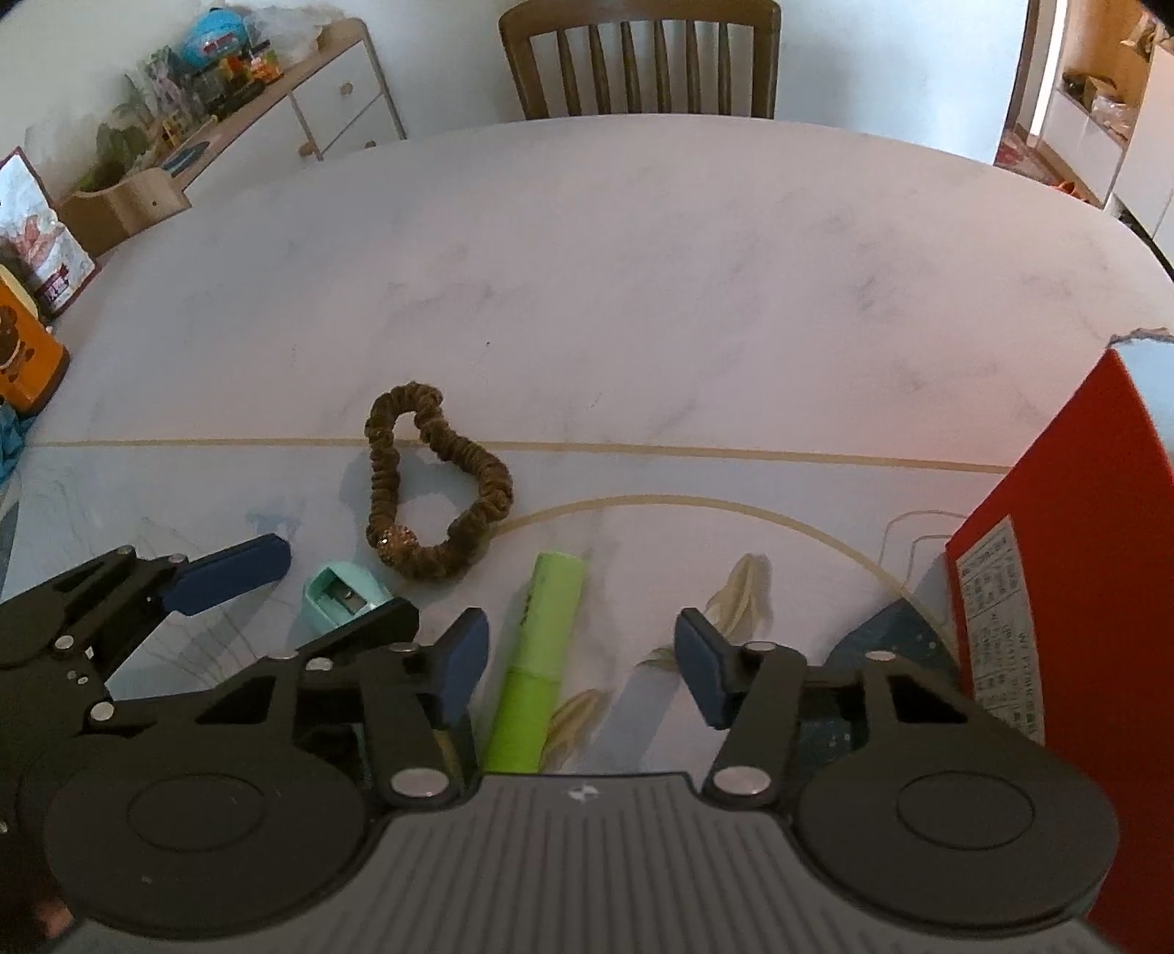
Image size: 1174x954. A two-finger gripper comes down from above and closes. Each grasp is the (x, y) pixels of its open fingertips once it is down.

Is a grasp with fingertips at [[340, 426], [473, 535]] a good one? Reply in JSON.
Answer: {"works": false, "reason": "finger_hits_object"}

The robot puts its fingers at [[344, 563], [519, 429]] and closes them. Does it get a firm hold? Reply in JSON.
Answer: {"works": true}

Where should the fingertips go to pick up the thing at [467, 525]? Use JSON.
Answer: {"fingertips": [[346, 553], [497, 426]]}

